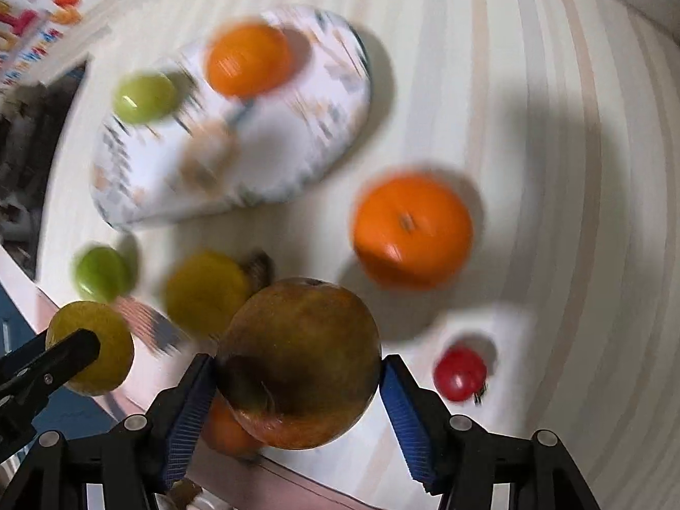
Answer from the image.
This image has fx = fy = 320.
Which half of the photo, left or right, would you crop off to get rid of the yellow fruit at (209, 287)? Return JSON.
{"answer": "left"}
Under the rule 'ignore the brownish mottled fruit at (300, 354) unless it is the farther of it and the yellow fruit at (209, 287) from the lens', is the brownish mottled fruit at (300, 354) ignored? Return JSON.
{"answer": "yes"}
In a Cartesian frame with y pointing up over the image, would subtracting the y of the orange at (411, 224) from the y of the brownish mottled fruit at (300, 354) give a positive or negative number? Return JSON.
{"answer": "negative"}
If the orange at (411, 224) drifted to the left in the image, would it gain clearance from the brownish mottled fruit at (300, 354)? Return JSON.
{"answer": "no"}
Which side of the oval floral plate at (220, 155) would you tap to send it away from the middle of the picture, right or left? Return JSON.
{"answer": "right"}
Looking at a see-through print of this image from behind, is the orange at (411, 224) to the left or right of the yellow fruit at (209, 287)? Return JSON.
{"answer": "left"}
